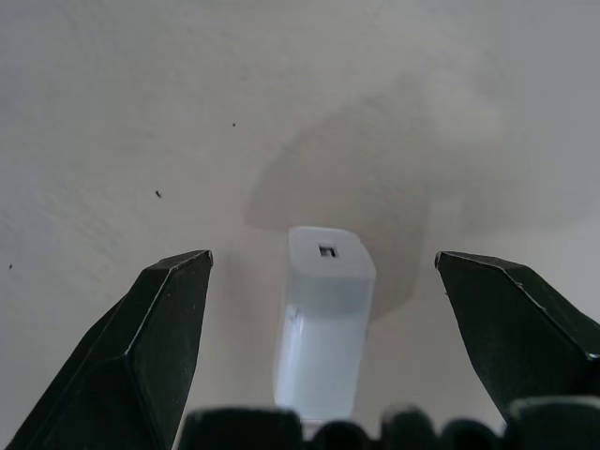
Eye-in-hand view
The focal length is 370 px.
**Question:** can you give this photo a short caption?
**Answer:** gripper reaching for a small white block

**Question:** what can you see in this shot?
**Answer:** a white block with a small slot in one end, two dark gripper fingers and a pale surface with a few dark specks.

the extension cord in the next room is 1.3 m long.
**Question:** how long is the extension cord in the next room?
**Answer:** it's 1.3 m long.

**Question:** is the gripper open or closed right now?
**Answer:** it's open, with its two fingers spread apart.

**Question:** So how far away from us is the small white rectangular charger at column 322, row 324 in this picture? Round it.
**Answer:** Roughly 10 cm.

